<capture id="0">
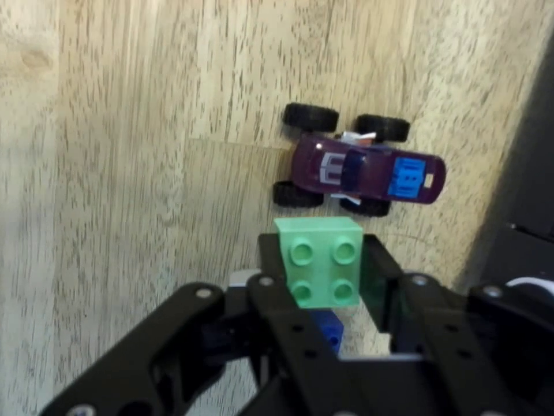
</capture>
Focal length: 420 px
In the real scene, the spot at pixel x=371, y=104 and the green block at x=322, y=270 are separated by 12.2 cm, point to point.
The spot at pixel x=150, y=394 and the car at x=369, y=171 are 14.7 cm apart.
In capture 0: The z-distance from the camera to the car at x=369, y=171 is 20.2 cm.
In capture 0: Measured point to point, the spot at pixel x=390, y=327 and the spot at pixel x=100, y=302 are 16.7 cm apart.
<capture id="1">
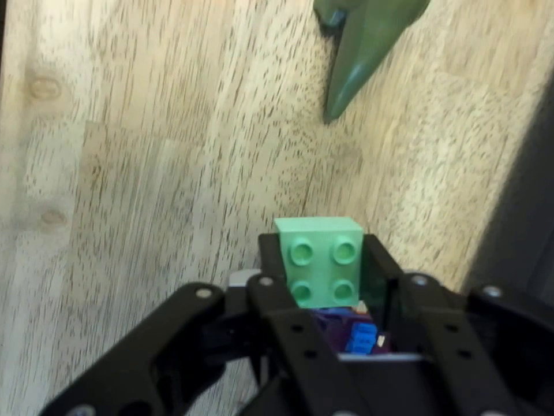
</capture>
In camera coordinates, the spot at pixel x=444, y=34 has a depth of 26.0 cm.
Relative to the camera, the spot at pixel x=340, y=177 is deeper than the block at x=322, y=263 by 10.1 cm.
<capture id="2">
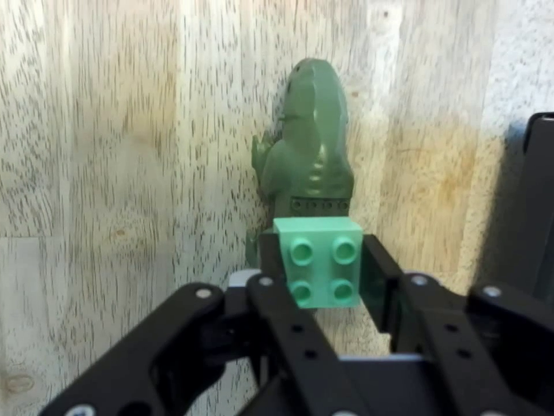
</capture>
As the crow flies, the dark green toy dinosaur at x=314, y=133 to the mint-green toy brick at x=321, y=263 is 6.5 cm.
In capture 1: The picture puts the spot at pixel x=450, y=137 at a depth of 27.8 cm.
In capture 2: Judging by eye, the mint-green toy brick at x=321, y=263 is 16.2 cm from the camera.
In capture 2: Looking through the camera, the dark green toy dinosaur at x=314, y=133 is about 19.6 cm away.
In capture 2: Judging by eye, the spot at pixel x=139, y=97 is 21.8 cm from the camera.
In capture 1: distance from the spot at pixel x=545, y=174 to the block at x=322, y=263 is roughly 19.8 cm
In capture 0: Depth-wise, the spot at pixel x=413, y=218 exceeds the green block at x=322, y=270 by 11.2 cm.
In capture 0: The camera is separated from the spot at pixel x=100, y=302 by 23.3 cm.
